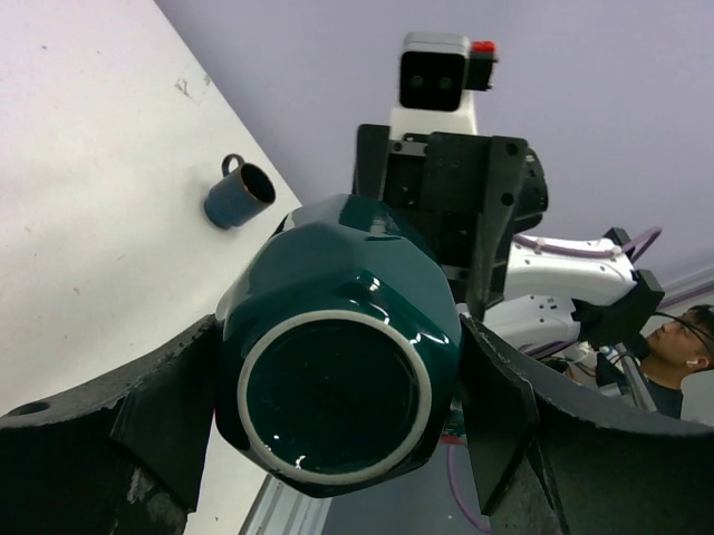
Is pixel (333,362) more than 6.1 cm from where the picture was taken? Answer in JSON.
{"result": true}

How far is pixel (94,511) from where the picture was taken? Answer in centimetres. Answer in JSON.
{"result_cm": 7}

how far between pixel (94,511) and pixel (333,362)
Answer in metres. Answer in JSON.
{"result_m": 0.05}

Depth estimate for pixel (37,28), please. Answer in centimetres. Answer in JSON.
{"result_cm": 49}

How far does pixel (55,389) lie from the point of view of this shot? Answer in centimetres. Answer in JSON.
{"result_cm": 34}

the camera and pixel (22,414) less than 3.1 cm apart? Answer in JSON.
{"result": false}

